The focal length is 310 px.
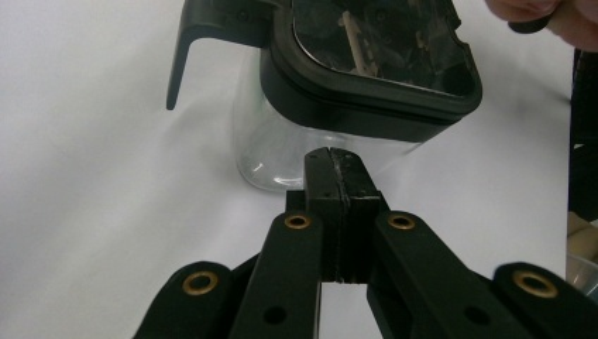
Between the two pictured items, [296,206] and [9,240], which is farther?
[9,240]

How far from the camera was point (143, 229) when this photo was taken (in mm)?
133

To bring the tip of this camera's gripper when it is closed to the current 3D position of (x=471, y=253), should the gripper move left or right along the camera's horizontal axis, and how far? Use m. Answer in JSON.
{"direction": "right", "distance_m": 0.097}

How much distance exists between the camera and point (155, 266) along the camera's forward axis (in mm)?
130

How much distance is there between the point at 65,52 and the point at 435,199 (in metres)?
0.222

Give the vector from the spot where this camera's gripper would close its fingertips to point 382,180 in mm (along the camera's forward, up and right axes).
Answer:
(75, -4, 41)

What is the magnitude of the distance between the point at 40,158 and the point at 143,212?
49 millimetres

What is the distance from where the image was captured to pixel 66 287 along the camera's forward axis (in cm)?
11.7

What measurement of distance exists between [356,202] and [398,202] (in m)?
0.112

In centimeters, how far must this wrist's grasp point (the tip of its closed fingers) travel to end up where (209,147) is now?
7.4

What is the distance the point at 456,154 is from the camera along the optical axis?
0.214m

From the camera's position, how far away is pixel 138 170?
0.143 metres

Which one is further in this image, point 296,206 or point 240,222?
point 240,222

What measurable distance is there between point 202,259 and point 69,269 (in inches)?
1.98

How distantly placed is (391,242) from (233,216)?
97mm

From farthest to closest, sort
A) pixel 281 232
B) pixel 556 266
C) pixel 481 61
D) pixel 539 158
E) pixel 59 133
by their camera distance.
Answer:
pixel 481 61 → pixel 539 158 → pixel 556 266 → pixel 59 133 → pixel 281 232

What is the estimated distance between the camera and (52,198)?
127 mm

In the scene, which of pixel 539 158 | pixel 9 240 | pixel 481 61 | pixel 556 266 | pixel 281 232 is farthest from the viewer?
pixel 481 61

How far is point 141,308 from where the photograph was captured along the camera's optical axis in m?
0.122

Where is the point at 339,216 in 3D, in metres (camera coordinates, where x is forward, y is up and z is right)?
(0.082, -0.013, 0.011)

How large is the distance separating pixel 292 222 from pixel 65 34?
165 millimetres

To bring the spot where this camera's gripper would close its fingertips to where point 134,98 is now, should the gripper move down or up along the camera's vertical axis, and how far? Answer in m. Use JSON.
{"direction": "up", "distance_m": 0.038}

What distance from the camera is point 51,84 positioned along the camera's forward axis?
5.70 inches

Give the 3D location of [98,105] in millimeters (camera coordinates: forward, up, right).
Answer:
(148, 31, -98)

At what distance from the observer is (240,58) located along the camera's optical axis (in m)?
0.186

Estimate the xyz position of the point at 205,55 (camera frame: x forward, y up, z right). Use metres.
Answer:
(0.179, 0.067, -0.055)

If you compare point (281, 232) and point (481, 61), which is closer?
point (281, 232)
